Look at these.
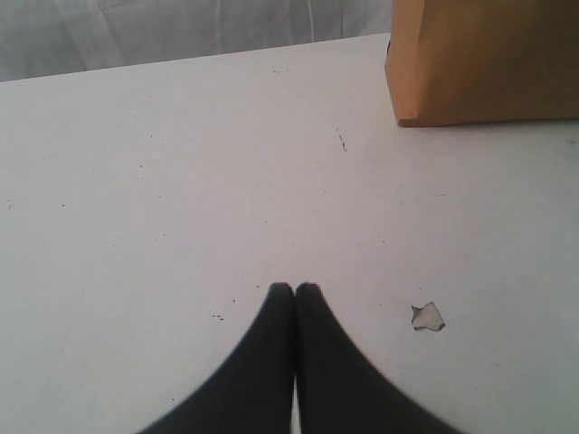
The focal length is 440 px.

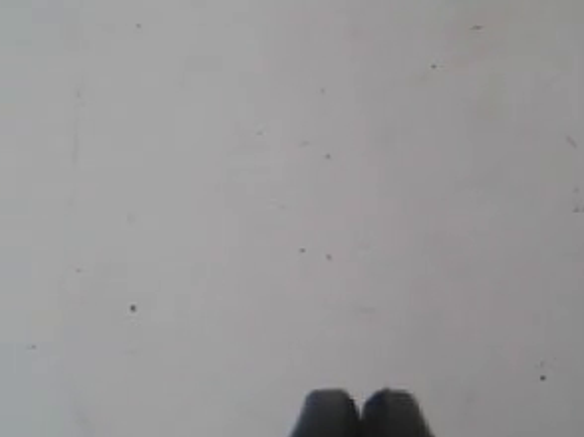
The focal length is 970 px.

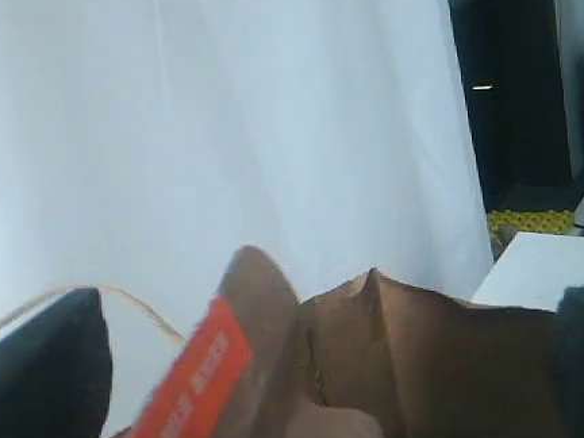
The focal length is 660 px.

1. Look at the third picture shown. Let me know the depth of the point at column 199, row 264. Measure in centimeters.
50.8
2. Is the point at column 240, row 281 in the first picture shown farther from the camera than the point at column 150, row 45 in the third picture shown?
no
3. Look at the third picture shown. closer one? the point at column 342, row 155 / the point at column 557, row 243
point at column 342, row 155
